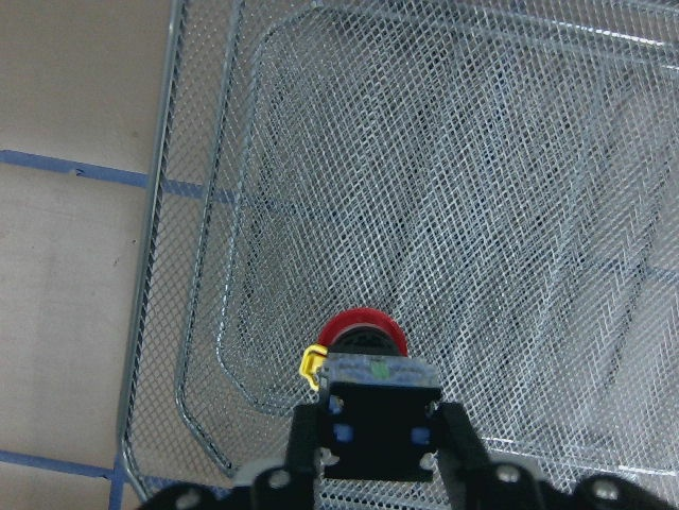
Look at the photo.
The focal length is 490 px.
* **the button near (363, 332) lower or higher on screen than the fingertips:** higher
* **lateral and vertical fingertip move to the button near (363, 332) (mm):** 3 to the left and 23 up
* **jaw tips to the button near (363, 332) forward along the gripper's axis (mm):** 37
